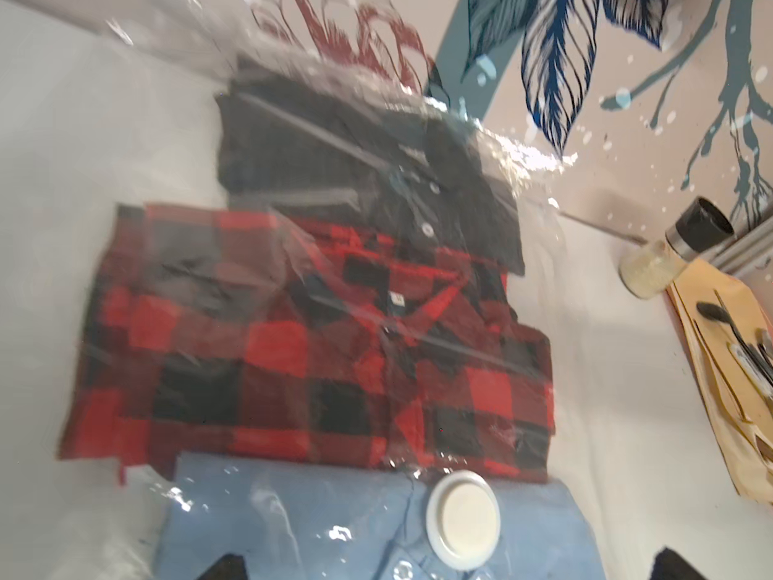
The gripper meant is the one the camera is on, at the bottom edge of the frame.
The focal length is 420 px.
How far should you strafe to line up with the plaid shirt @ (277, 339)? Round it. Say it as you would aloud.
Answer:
left eleven centimetres
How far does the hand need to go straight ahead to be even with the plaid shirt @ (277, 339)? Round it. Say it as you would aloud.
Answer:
seventeen centimetres
